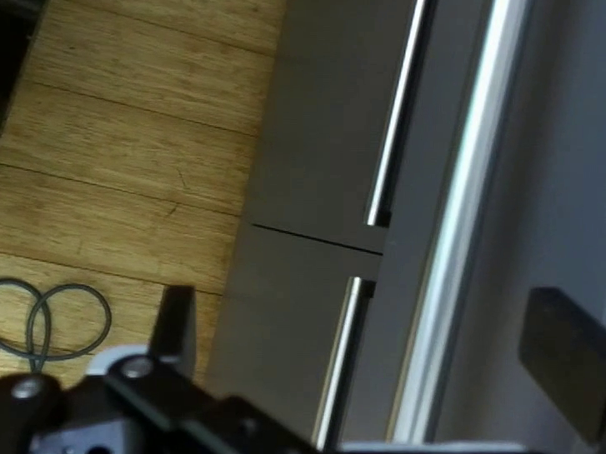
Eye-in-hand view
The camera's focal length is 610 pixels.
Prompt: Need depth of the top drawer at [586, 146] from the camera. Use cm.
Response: Roughly 21.4 cm

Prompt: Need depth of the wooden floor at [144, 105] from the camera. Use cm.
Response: Roughly 97.1 cm

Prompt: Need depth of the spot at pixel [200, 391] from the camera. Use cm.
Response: Roughly 10.2 cm

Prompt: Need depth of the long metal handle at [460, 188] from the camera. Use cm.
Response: Roughly 25.3 cm

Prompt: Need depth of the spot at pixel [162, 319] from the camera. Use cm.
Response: Roughly 13.3 cm

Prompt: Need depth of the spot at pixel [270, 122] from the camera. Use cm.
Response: Roughly 90.6 cm

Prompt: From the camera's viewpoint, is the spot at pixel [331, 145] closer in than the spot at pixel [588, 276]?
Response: No

